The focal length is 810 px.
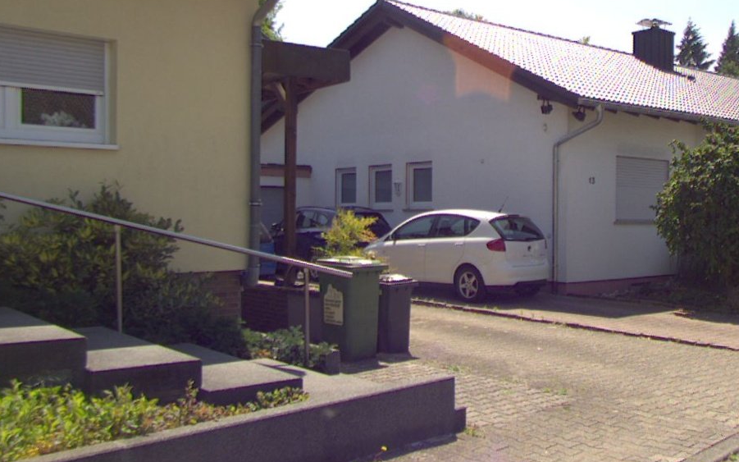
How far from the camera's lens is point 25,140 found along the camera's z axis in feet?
23.6

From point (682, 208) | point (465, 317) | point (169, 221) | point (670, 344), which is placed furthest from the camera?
point (682, 208)

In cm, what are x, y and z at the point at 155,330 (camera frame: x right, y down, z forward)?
(-168, 75, 664)

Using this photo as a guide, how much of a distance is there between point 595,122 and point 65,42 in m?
9.92

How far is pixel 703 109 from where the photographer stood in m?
16.5

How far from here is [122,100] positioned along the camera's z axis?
304 inches

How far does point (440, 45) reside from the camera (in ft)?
59.6

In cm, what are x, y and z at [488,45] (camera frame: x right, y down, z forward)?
(245, -365, 1644)

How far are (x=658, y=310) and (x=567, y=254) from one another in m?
2.70

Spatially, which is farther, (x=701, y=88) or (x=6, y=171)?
(x=701, y=88)

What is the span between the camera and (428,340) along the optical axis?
33.0ft

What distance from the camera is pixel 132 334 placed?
6.65m

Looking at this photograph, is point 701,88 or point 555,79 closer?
point 555,79

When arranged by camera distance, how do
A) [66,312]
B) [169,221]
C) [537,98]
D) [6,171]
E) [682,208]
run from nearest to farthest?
1. [66,312]
2. [6,171]
3. [169,221]
4. [682,208]
5. [537,98]

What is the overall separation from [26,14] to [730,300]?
36.1 feet

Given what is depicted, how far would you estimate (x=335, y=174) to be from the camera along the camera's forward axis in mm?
21604

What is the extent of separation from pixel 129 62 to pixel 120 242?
5.67 feet

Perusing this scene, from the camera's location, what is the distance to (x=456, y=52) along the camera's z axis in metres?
17.7

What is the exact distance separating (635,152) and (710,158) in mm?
3427

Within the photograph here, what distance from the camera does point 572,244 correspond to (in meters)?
15.3

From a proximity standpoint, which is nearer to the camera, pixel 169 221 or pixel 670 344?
pixel 169 221

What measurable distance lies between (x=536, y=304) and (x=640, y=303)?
6.17 feet

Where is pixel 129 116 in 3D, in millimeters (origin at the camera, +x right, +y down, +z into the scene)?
(-2221, -1021, 7742)
